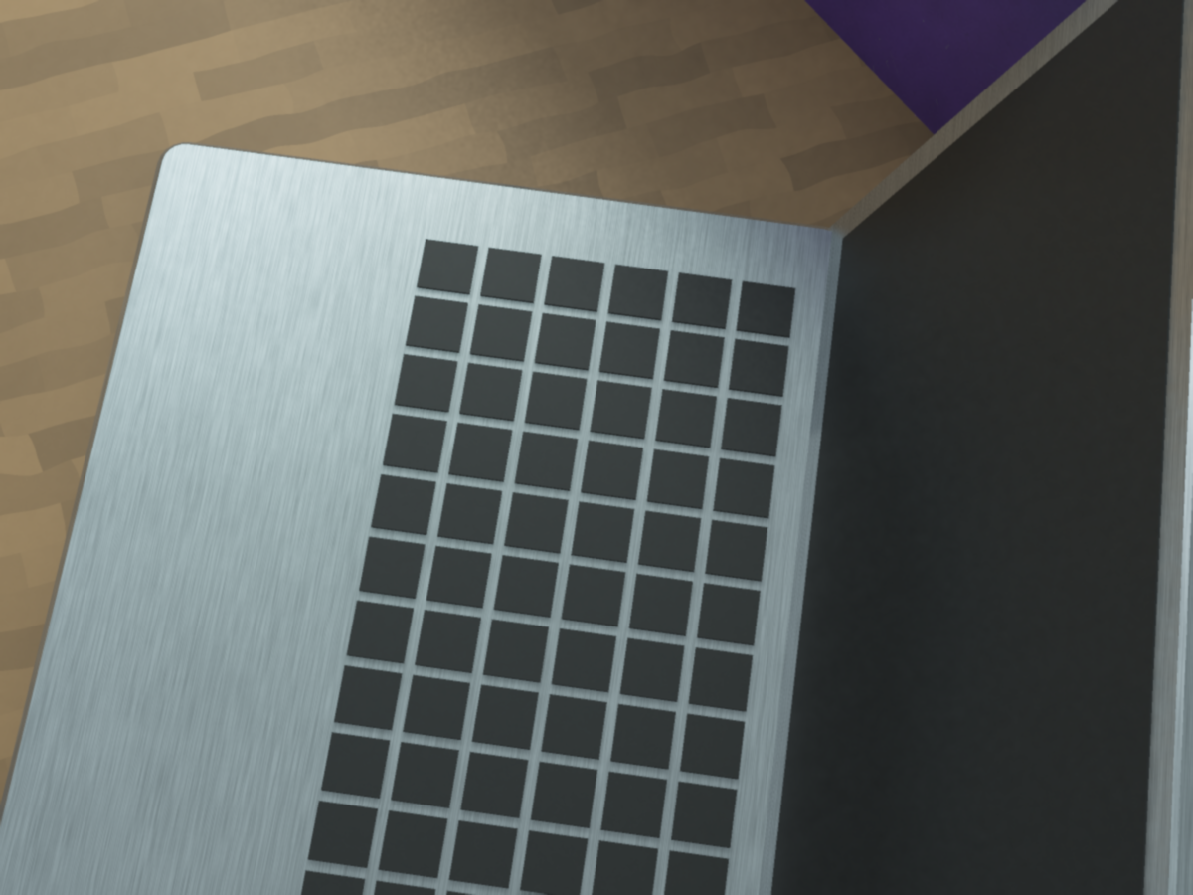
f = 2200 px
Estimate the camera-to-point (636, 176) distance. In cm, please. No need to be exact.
68 cm

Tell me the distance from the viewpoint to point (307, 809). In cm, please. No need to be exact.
59 cm

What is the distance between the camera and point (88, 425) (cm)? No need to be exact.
64 cm

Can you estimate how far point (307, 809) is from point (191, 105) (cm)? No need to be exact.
23 cm

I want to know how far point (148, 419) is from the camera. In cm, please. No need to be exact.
63 cm

